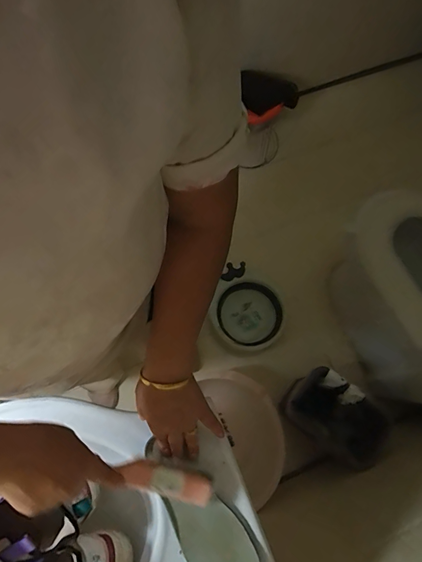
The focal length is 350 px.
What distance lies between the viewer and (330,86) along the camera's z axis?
1.389 meters

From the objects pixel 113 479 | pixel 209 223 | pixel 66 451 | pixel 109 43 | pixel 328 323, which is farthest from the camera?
pixel 328 323

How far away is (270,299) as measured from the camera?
123.8cm

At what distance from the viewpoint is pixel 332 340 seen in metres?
1.196

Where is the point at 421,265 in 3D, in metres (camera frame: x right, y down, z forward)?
(0.664, -0.049, 1.093)

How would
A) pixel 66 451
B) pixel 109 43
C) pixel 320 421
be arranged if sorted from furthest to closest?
pixel 320 421
pixel 66 451
pixel 109 43

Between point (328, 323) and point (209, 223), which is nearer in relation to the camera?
point (209, 223)

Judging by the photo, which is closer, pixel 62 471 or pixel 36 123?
pixel 36 123

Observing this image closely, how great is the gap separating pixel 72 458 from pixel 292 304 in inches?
39.01

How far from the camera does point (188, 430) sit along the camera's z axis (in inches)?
17.13

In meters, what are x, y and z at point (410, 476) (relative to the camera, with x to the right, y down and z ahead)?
(0.479, 0.470, 0.832)

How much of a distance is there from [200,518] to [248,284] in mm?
871

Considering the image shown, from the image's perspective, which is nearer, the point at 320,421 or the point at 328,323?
the point at 320,421

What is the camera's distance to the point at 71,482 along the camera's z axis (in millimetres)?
326

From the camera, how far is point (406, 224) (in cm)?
106.7

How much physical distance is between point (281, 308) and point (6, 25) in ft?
3.830

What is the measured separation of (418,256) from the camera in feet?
3.562

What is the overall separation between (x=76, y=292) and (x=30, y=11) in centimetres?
13.2

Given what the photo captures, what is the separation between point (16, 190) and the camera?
156mm

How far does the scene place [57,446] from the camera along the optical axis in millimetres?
339

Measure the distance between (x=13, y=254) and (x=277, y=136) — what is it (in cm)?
150.5

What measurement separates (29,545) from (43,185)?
45.9 centimetres

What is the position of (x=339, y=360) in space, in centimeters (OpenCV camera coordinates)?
(43.7, 26.9, 117.5)
